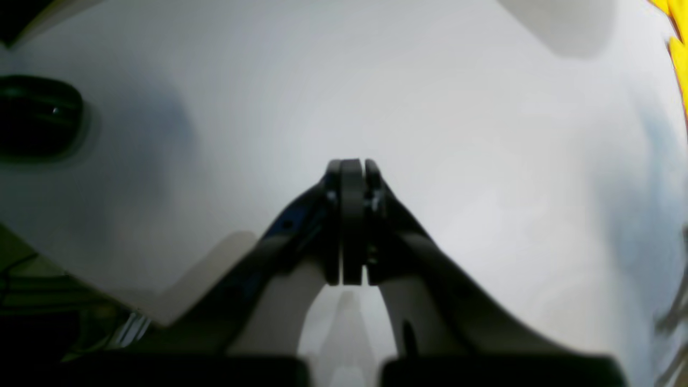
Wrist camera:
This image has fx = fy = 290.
farther from camera: point (226, 230) than point (164, 52)? No
Give the 3D distance separating point (226, 230) and point (297, 26). (in inches) The estimated distance from point (297, 26) to point (226, 230) is 8.4in.
From the camera's point of view, is the bare table at (429, 107) more than 4in away? Yes
Between the bare table at (429, 107) and point (164, 52), what's the distance (inches)? The estimated distance from point (164, 52) to the bare table at (429, 107) is 10.4in.
From this vantage point, how far off is point (384, 37) (inches)? The camera sees point (384, 37) at a depth of 11.6in.
